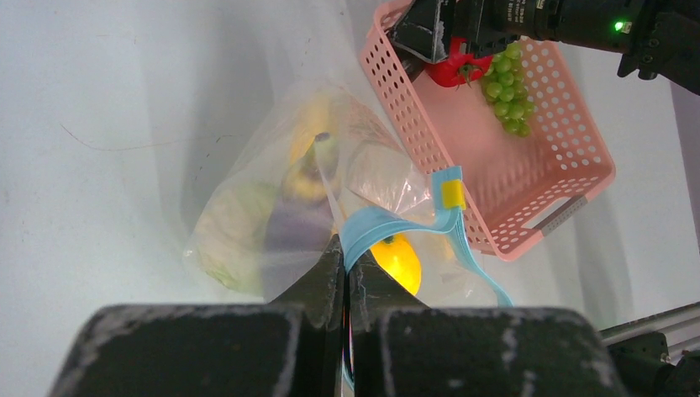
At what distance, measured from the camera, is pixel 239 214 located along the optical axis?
1.152ft

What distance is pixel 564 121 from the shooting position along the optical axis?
0.452 metres

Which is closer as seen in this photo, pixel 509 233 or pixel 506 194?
pixel 509 233

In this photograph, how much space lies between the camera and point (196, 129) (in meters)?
0.374

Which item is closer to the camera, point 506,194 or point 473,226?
point 473,226

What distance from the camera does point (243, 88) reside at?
0.392 meters

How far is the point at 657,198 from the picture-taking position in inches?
22.85

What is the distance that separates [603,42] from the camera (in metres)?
0.242

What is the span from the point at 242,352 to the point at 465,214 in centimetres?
37.5

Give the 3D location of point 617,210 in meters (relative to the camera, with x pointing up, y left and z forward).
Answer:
(-0.019, -0.413, 0.549)

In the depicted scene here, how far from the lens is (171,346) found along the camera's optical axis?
3.2 centimetres

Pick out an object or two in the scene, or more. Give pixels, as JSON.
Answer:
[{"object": "zipper", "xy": [390, 223]}]

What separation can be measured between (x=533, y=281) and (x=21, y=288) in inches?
22.33

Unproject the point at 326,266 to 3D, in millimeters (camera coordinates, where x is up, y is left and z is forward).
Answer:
(-20, 7, 108)

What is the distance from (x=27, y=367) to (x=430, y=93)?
0.497 m

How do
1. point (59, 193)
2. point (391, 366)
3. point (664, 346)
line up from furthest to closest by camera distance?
point (664, 346)
point (59, 193)
point (391, 366)

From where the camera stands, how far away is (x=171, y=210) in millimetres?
360

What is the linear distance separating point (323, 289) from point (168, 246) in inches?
12.54
